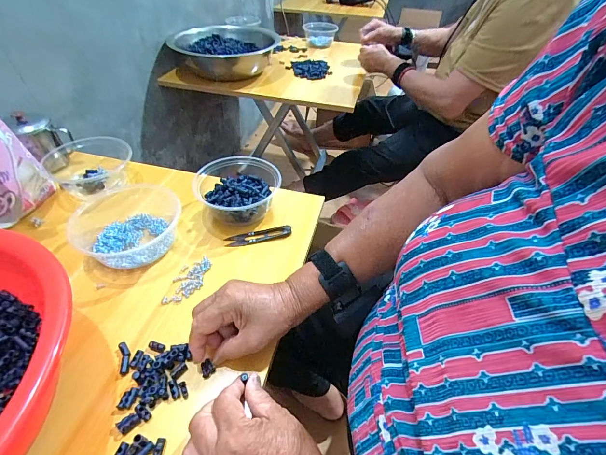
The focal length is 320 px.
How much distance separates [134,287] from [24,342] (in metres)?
0.120

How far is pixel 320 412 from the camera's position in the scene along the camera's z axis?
0.725 m

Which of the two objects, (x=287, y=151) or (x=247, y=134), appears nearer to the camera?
(x=287, y=151)

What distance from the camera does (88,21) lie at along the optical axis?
682mm

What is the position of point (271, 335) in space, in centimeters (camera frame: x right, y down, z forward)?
(-3.3, 11.4, 33.3)

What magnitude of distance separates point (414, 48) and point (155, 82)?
0.843 m

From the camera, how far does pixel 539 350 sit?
155mm

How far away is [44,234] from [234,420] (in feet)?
1.424

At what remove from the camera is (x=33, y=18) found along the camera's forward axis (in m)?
0.573

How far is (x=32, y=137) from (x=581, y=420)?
2.453ft

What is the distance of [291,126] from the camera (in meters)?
1.581

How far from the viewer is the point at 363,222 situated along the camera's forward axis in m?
0.357

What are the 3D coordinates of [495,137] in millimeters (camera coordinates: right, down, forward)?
(148, -69, 243)

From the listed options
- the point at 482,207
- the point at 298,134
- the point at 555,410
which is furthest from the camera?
the point at 298,134

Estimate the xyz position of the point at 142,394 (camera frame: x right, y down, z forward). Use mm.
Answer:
(-166, 173, 327)

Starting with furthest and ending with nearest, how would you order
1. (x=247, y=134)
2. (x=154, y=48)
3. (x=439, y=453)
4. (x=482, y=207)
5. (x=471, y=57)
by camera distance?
(x=247, y=134)
(x=154, y=48)
(x=471, y=57)
(x=482, y=207)
(x=439, y=453)

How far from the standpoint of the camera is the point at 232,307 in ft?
1.066

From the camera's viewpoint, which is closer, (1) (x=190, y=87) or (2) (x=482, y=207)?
(2) (x=482, y=207)

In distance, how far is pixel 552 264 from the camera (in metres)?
0.160

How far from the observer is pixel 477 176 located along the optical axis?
27.6cm

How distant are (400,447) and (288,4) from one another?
181.5 centimetres

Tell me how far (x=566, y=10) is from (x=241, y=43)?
2.755ft

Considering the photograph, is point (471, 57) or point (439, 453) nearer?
point (439, 453)
